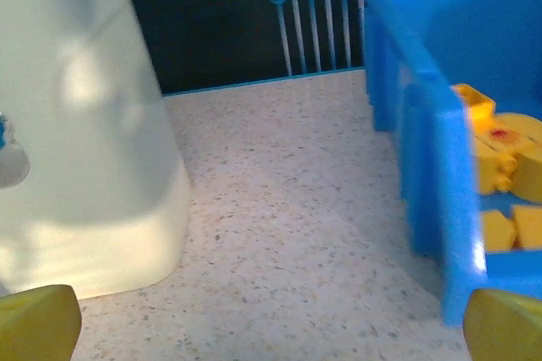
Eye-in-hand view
finger alignment to the blue bin seen at x=496, y=27 (inches; positive means right and down) = [+7, -1]
the blue bin seen at x=496, y=27 approach depth from the fingertips (inches) = 10
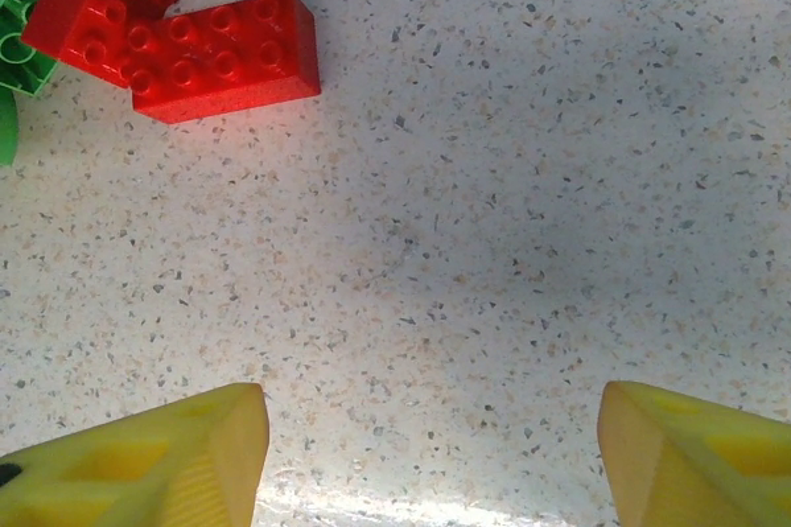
finger alignment to the green lego seen at x=7, y=99 (inches; use signs: + is right and down) = [-7, -1]
the green lego seen at x=7, y=99 approach depth from the fingertips (inches) = 5
